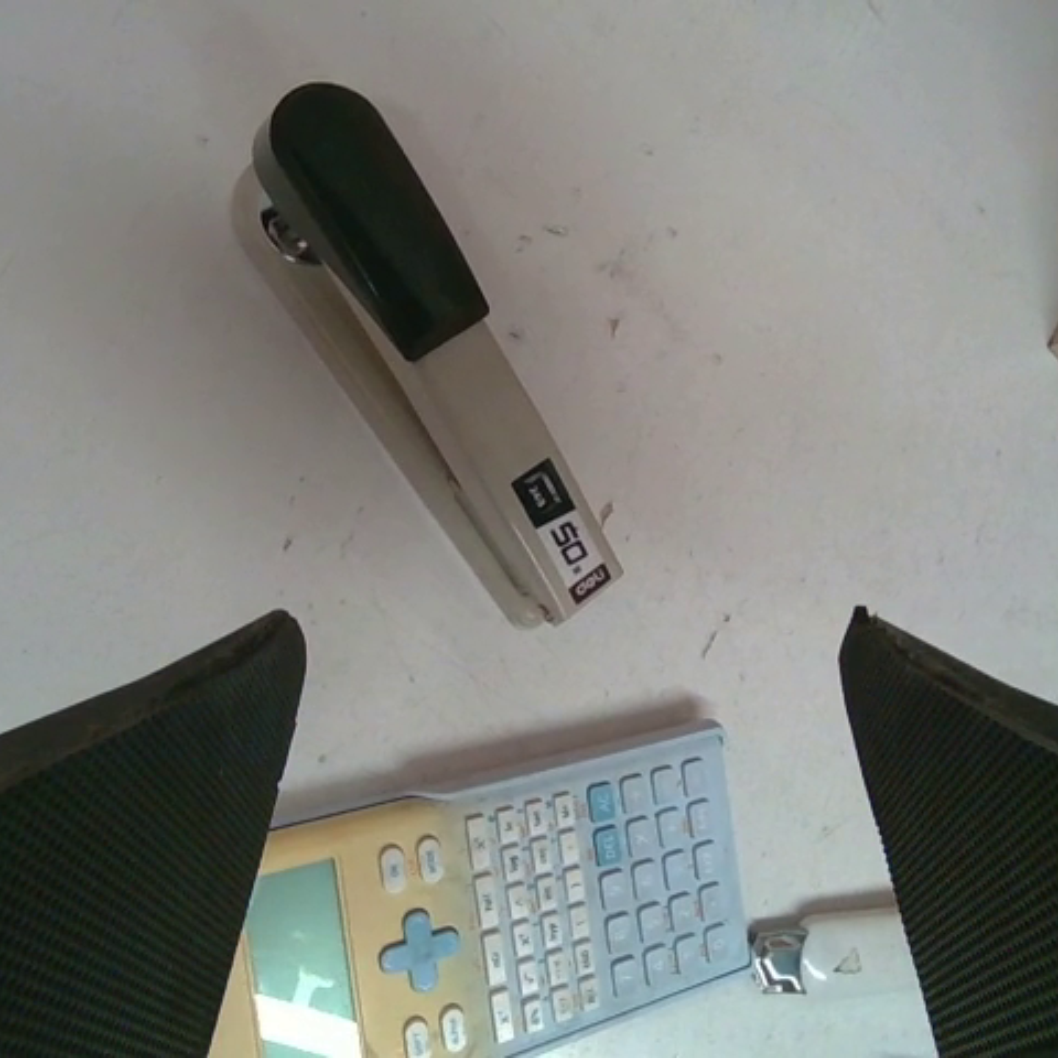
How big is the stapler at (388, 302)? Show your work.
Physical size ≈ 13.9 cm
Endpoints: (271, 115), (578, 606)
Apparent size = sqrt((578 - 271)^2 + (606 - 115)^2) = 579 px
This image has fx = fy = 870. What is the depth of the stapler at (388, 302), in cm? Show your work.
Distance from the camera = focal length * physical size / apparent size = 870 * 13.9 / 579 = 20.9 cm
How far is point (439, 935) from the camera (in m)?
0.23
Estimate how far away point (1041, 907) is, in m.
0.09
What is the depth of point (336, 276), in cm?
21.4
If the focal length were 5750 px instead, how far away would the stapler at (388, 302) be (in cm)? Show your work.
Distance from the camera = focal length * physical size / apparent size = 5750 * 13.9 / 579 = 138.0 cm
